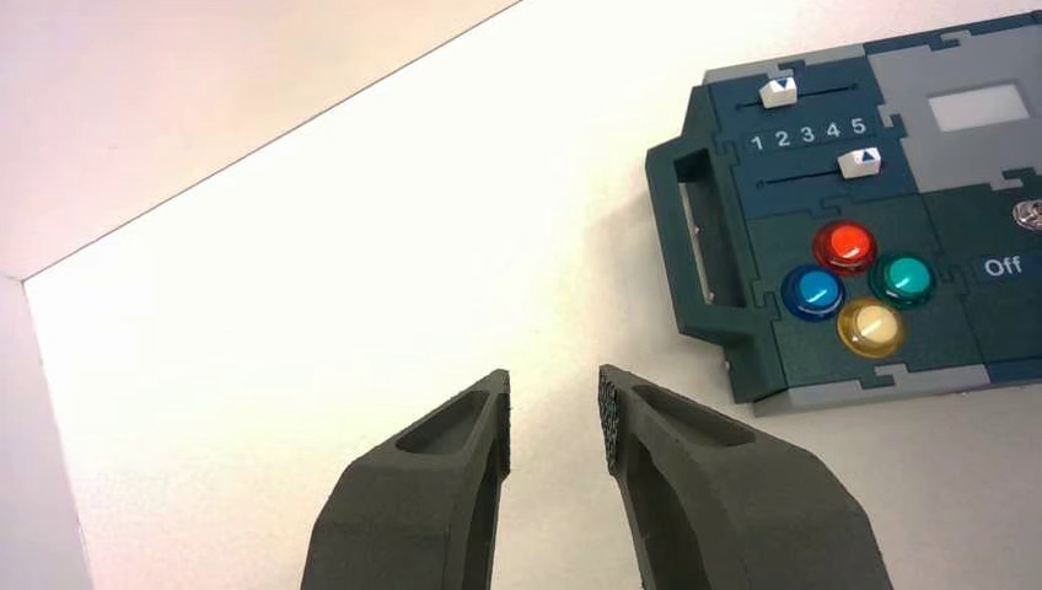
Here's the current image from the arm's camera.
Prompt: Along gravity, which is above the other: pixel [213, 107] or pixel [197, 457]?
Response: pixel [213, 107]

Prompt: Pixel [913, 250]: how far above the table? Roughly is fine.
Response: 3 in

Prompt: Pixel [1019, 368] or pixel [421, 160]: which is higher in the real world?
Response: pixel [1019, 368]

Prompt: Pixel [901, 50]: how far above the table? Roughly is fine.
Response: 3 in

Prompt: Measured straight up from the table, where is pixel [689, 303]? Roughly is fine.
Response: 3 in

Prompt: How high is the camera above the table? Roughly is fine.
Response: 15 in

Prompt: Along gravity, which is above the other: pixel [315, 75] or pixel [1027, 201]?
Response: pixel [1027, 201]

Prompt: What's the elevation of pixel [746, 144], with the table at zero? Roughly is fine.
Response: 3 in

